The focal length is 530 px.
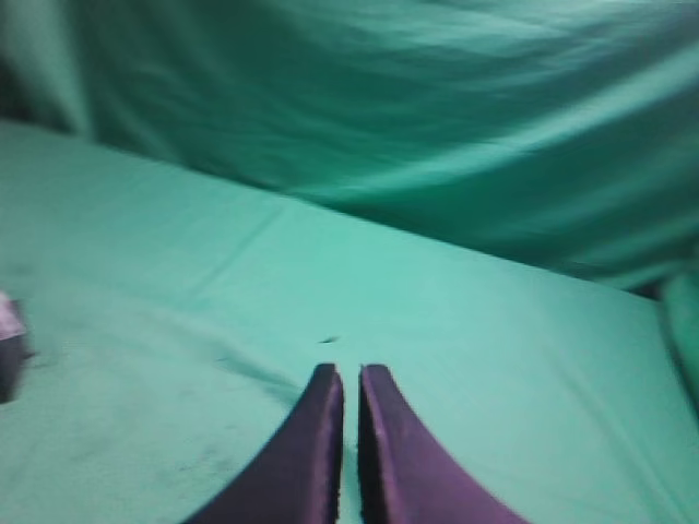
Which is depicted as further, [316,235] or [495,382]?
[316,235]

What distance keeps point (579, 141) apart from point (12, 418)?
2.028ft

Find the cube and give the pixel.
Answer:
(9, 366)

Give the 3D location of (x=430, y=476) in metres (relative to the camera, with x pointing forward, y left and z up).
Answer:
(0.074, -0.011, -0.032)

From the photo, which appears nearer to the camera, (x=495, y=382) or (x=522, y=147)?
(x=495, y=382)

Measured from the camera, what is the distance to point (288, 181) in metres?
0.79

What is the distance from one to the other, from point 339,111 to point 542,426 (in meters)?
0.44

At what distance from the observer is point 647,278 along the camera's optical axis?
672 millimetres

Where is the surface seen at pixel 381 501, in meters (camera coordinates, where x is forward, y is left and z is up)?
(0.071, -0.004, -0.034)

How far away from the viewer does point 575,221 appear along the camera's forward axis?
2.189 ft

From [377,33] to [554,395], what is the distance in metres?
0.44

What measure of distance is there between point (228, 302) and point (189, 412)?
0.517ft

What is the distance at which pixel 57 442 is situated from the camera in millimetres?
419

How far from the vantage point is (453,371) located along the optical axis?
0.54 m

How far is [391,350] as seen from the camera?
0.56m

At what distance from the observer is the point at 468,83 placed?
2.051 feet

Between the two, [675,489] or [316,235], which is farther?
[316,235]

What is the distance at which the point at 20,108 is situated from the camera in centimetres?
89.3
